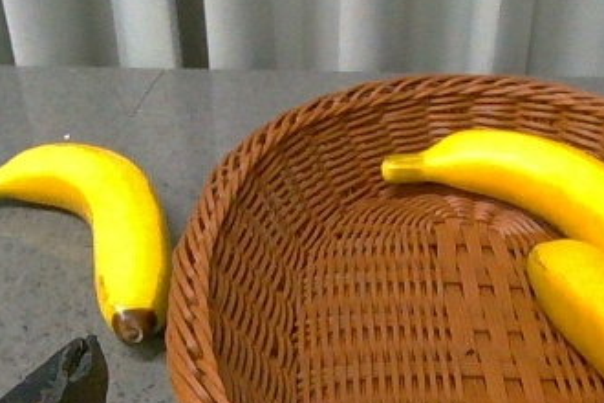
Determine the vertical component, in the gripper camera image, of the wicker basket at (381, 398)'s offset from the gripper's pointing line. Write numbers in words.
fifteen centimetres down
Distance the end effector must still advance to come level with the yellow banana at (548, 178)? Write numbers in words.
twenty-six centimetres
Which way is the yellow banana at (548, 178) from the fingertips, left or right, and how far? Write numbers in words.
eleven centimetres to the right
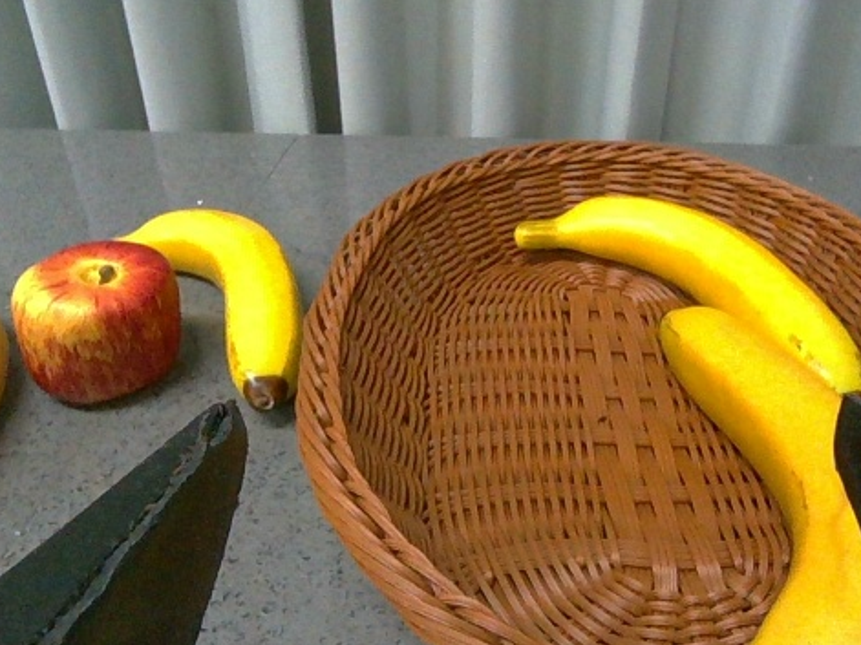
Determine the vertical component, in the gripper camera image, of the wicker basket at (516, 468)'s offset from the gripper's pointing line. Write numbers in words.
fifteen centimetres down
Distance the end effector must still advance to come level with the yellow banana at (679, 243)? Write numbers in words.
twenty-six centimetres
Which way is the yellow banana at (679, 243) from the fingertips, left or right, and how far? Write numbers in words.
eleven centimetres to the right
